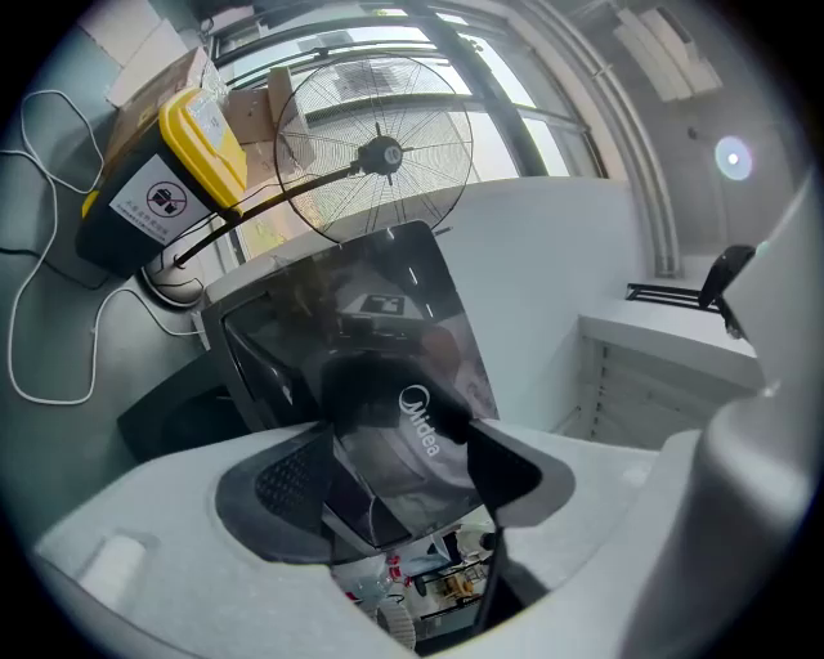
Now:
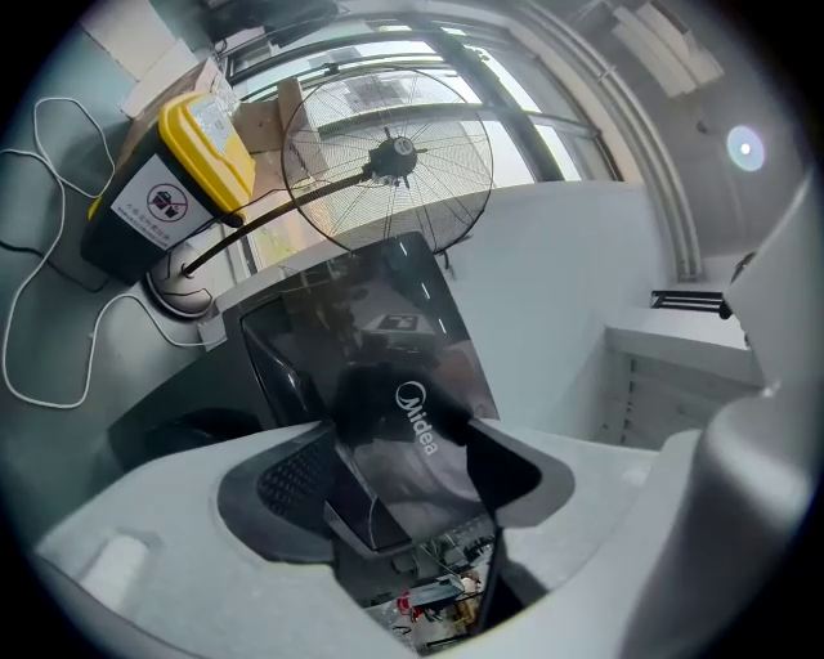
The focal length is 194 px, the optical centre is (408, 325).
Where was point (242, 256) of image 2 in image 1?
[230, 245]
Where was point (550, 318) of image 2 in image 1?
[526, 305]
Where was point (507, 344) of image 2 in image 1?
[485, 328]
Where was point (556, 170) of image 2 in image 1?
[541, 165]
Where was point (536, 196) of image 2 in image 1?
[521, 189]
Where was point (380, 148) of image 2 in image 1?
[369, 146]
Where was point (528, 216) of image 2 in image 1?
[509, 209]
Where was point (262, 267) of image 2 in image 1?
[249, 256]
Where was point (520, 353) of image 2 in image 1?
[497, 337]
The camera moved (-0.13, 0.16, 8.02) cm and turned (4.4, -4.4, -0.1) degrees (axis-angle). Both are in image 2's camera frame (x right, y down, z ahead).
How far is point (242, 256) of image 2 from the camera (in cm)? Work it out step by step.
Match in image 1: (230, 245)
Lens distortion: too large to triangulate
Depth ≈ 101.7 cm
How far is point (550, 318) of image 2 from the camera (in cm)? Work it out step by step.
Match in image 1: (526, 305)
Lens distortion: too large to triangulate
Depth ≈ 108.5 cm
